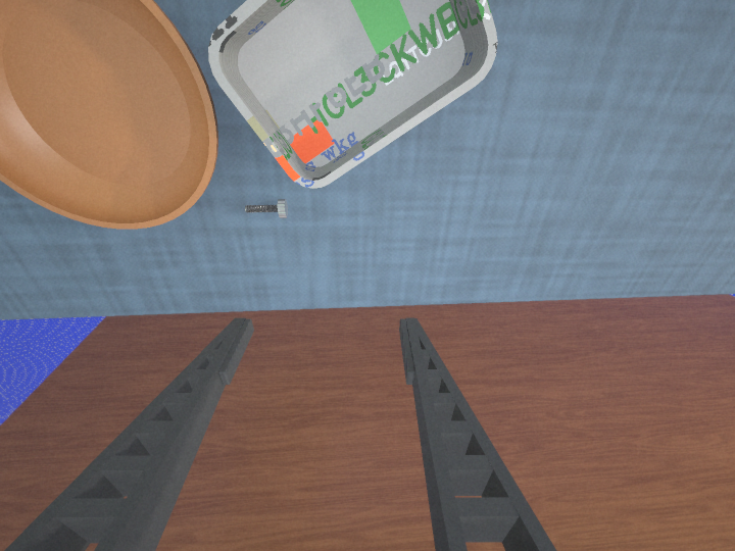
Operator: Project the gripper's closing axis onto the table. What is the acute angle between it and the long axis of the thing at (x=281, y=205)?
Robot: ~1 deg
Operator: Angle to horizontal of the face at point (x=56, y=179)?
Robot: ~41 deg
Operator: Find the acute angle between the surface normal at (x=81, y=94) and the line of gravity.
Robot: ~0 deg
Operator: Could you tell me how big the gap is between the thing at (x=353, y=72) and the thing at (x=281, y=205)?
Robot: ~1.8 centimeters
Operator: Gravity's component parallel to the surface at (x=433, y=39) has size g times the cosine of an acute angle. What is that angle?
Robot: ~90 deg
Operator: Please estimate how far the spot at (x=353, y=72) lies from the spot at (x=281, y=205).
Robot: ~6.9 centimeters
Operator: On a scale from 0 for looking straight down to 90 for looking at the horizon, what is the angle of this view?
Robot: ~33 deg
